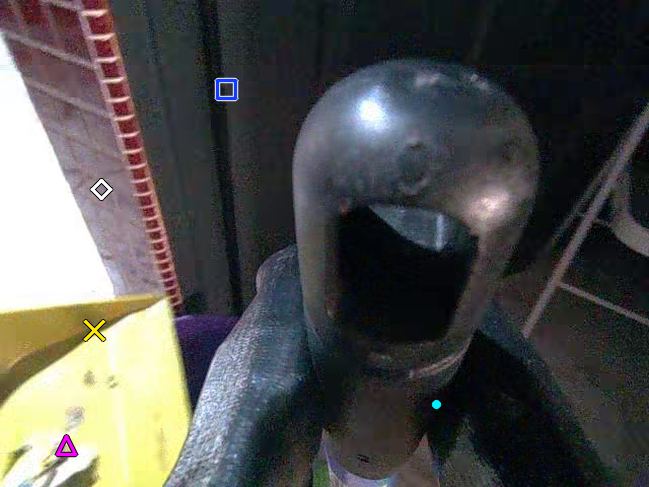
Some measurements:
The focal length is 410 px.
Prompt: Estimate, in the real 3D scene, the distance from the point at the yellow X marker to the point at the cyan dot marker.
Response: Around 59.6 cm

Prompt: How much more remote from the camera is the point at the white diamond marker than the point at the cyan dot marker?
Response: Around 51.7 cm

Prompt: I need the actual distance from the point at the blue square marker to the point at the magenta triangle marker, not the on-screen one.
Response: Around 43.5 cm

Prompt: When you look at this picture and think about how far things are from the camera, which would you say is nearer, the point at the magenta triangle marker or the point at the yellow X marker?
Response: The point at the magenta triangle marker

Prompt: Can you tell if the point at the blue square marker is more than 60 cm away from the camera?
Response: No

